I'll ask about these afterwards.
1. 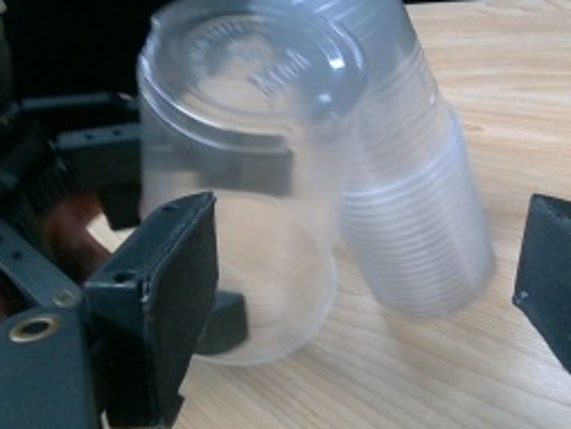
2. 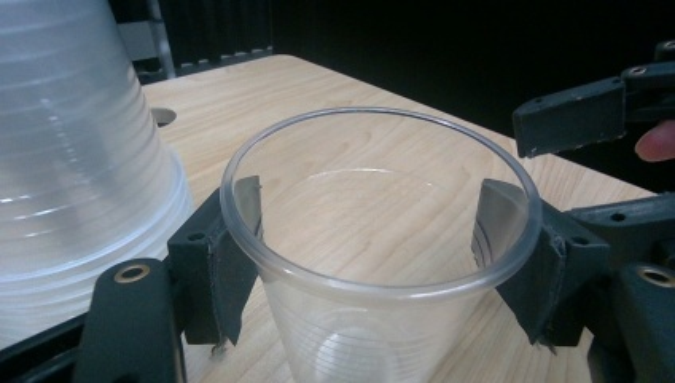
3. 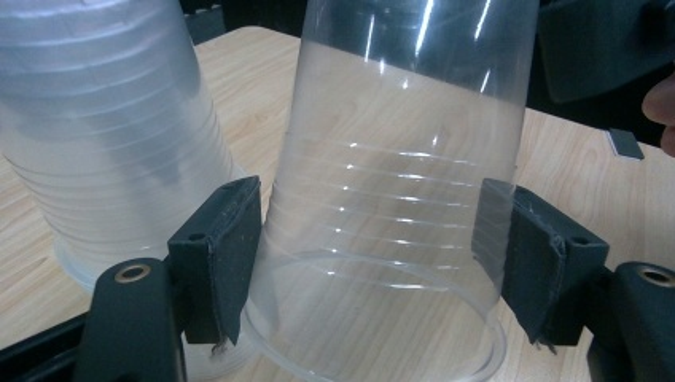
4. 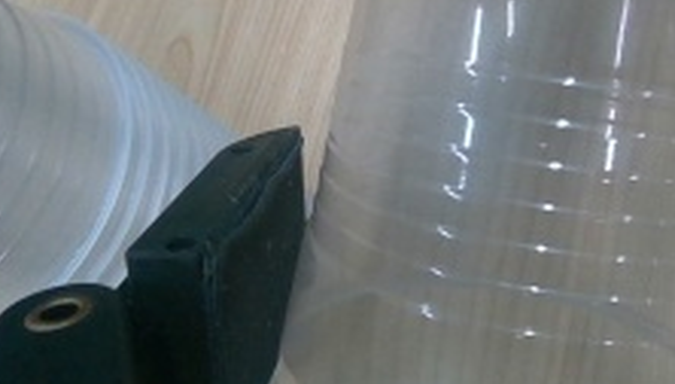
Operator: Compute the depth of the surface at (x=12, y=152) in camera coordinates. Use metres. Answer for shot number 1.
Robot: 0.173
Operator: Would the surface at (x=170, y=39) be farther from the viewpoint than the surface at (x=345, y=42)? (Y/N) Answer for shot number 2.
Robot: Y
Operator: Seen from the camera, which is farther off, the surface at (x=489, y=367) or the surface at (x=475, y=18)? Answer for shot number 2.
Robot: surface at (x=475, y=18)
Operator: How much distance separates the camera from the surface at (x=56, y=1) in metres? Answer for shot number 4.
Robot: 0.301
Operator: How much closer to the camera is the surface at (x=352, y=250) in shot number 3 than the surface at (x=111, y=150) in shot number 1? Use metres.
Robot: 0.105
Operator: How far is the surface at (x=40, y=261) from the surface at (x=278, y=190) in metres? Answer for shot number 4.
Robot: 0.050
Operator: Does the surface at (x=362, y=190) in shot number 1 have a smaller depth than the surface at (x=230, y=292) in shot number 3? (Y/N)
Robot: N
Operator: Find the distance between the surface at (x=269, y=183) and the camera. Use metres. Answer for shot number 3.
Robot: 0.278
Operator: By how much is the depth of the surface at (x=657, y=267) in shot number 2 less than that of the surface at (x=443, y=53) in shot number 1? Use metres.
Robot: 0.357
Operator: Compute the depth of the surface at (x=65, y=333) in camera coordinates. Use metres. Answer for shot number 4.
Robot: 0.070
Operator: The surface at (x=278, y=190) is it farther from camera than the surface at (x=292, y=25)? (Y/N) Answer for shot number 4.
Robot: N
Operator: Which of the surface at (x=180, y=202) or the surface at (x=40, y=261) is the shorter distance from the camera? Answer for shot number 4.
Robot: surface at (x=180, y=202)
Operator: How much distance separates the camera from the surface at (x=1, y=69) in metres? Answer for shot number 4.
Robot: 0.112
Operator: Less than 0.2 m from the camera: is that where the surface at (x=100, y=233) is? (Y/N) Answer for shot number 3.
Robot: Y
